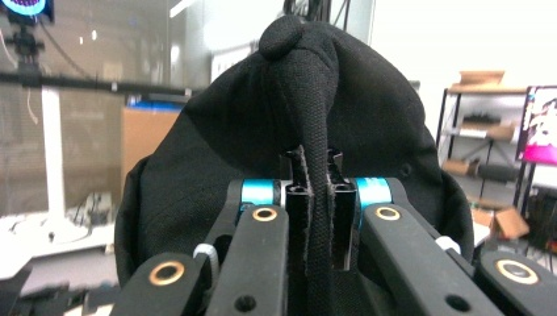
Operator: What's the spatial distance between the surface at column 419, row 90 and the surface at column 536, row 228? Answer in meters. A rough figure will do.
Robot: 1.7
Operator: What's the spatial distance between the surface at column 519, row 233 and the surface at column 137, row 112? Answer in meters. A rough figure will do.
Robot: 2.8
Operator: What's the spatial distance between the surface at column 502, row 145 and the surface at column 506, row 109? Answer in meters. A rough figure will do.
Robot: 0.3
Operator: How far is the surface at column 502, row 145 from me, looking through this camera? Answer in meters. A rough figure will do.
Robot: 2.7
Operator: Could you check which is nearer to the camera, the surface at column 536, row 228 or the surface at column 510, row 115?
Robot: surface at column 536, row 228
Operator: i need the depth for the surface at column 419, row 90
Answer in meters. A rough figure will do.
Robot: 3.2
